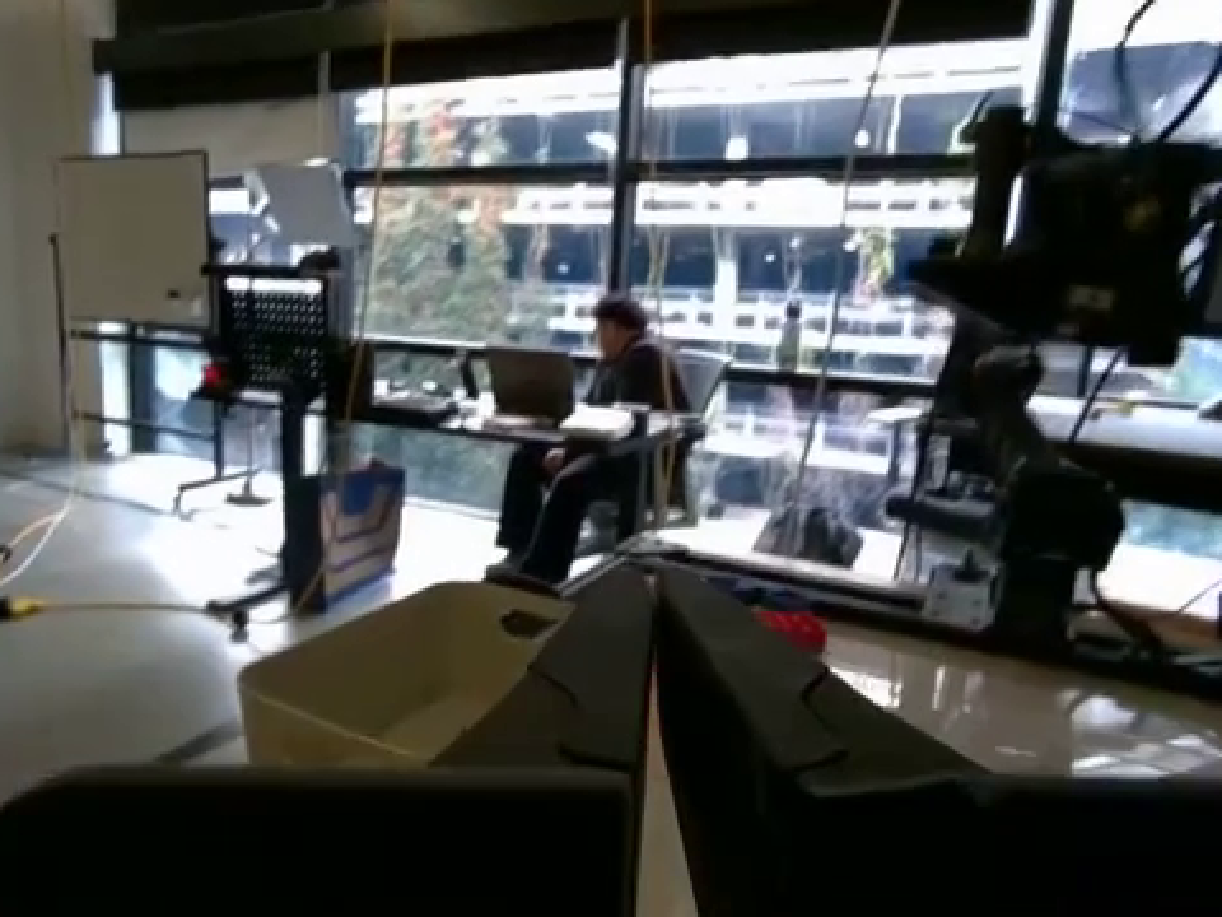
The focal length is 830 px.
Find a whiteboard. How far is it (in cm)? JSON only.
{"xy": [131, 199], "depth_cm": 367.9}
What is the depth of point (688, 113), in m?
3.478
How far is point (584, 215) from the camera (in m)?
3.666
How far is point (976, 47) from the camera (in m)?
3.132
